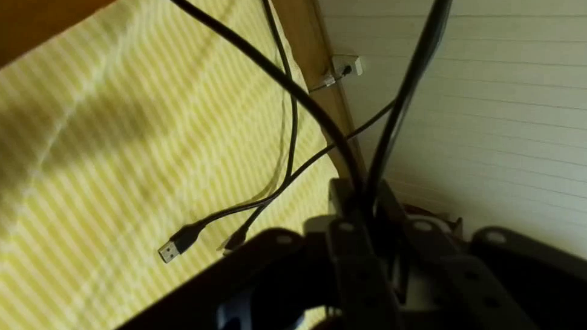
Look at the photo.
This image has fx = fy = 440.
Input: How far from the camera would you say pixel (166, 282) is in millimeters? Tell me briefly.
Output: About 340 mm from the camera.
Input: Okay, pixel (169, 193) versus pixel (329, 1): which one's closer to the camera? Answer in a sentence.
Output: Pixel (169, 193) is the nearer one.
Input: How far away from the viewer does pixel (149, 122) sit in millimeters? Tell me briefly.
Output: Approximately 307 mm.
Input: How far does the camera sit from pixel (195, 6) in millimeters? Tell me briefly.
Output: Maybe 321 mm.
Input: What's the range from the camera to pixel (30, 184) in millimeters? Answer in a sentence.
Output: It's about 250 mm away.
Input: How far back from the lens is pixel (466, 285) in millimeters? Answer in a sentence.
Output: Pixel (466, 285) sits about 96 mm away.
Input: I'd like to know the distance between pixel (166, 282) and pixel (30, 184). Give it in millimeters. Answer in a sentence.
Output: I get 131 mm.
